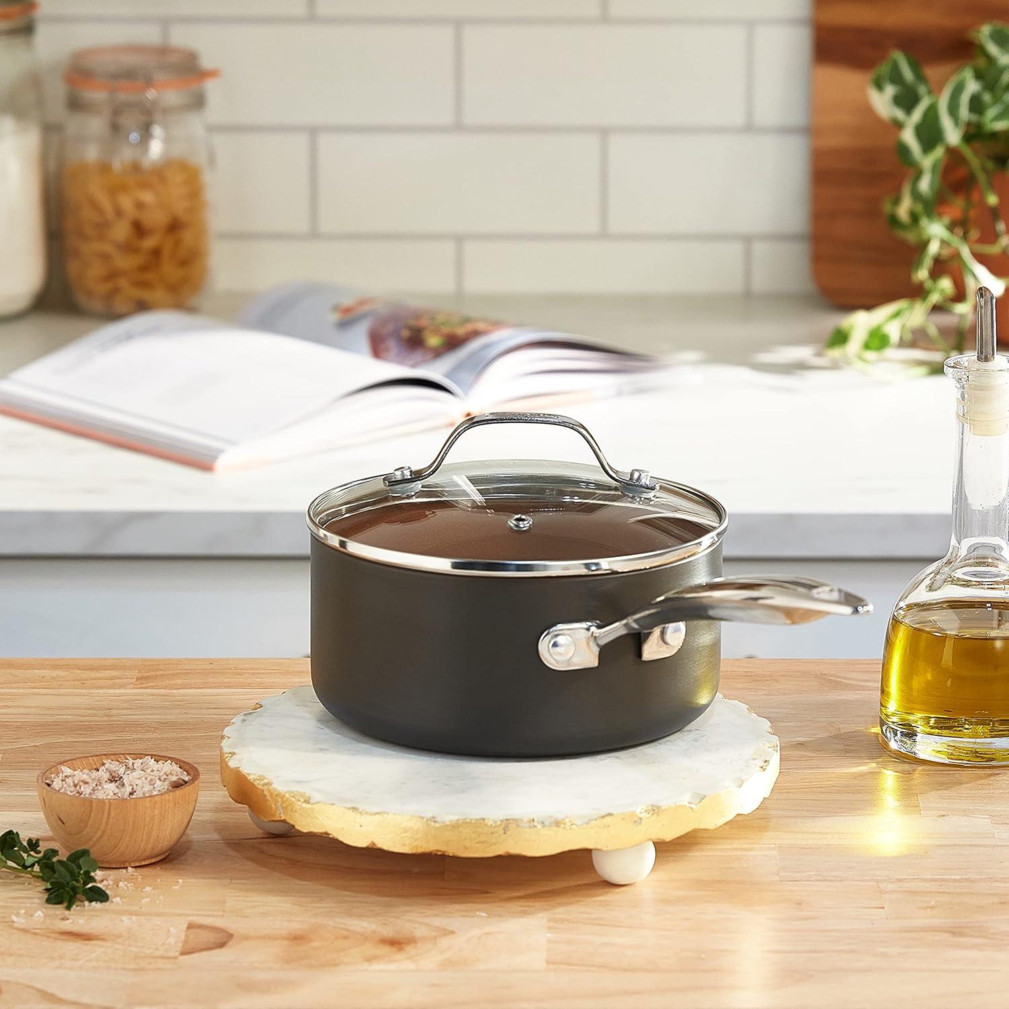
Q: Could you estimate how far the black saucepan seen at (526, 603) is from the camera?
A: 0.937m
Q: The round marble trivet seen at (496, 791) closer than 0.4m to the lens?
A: no
